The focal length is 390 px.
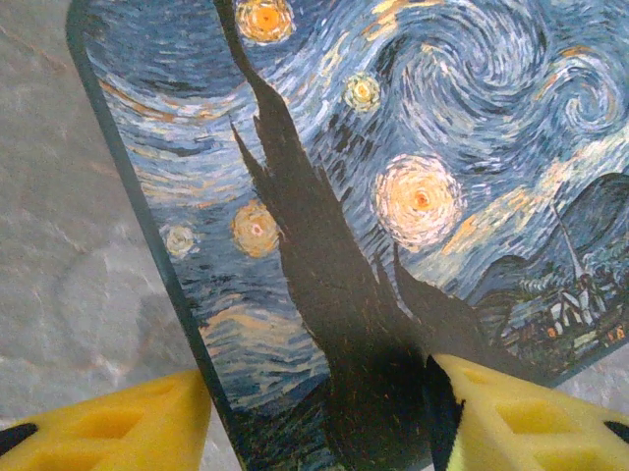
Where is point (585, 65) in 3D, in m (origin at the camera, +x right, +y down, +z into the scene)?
(0.076, -0.048, 0.106)

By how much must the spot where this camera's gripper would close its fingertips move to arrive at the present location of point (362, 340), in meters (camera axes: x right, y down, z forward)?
(0.012, -0.009, 0.001)

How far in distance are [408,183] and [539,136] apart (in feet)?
0.136

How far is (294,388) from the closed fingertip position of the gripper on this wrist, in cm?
0.6

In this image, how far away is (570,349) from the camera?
0.110 metres

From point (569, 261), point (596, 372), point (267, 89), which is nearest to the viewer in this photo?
point (267, 89)

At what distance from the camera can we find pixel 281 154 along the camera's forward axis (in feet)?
0.287

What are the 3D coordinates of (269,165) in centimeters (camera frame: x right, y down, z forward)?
(-0.9, -1.6, 8.7)

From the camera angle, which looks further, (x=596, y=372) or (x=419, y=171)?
(x=596, y=372)

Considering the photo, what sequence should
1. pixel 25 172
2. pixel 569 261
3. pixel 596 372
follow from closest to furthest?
pixel 569 261 < pixel 25 172 < pixel 596 372

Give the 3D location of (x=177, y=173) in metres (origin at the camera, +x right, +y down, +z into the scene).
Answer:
(-0.028, -0.014, 0.082)

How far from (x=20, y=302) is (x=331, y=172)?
4.80 inches

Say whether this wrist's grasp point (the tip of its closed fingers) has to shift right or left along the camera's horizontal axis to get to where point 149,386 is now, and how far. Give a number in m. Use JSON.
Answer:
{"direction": "left", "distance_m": 0.035}

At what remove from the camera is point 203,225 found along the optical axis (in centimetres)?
8.4

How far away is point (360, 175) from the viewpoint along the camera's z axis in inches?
3.63

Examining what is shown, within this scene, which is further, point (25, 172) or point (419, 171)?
point (25, 172)

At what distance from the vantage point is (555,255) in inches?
4.22

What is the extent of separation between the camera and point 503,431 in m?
0.060

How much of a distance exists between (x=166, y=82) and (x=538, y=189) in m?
0.098

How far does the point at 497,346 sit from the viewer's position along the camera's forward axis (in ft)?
0.340

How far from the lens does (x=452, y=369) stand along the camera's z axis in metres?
0.083

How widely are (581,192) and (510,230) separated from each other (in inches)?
1.02

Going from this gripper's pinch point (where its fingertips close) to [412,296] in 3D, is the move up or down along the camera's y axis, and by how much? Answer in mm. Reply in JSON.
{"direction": "up", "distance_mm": 20}

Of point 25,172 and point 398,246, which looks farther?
point 25,172

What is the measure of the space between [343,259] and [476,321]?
41 millimetres

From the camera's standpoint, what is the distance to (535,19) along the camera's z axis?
101 mm

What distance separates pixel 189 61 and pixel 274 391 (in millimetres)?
76
